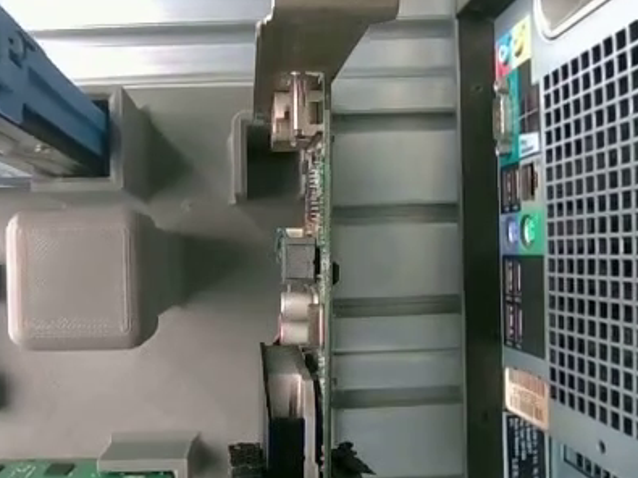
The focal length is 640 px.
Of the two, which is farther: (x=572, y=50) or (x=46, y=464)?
(x=46, y=464)

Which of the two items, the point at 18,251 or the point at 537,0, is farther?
the point at 537,0

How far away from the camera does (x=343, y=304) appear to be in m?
0.278

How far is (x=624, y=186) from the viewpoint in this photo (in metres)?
0.185

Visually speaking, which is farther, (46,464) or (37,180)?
(46,464)

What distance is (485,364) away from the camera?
0.266m

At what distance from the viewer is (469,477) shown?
0.873 feet

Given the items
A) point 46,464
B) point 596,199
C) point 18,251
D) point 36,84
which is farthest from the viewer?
point 46,464

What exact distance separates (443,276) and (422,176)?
0.146 ft

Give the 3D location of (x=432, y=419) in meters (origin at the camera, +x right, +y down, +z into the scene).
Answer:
(0.049, 0.079, 0.279)

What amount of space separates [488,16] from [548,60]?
0.170ft

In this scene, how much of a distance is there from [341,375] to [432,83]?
133 millimetres

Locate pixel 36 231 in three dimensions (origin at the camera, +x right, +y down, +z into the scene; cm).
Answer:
(-5.8, -0.2, 12.5)

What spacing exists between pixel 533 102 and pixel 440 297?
0.297 ft

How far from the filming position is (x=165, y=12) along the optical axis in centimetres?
27.4

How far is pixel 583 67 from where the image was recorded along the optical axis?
20.5 centimetres

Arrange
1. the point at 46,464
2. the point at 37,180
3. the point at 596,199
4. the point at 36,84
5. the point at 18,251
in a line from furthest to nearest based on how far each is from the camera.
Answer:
the point at 46,464 > the point at 37,180 > the point at 596,199 > the point at 36,84 > the point at 18,251

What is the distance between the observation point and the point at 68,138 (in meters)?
0.189

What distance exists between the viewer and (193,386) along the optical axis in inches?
10.47

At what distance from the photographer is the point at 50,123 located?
17.2 cm

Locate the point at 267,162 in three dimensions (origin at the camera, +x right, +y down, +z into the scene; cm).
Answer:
(-2.2, -3.1, 26.2)

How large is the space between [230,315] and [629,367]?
151 mm

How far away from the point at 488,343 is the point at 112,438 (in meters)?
0.163
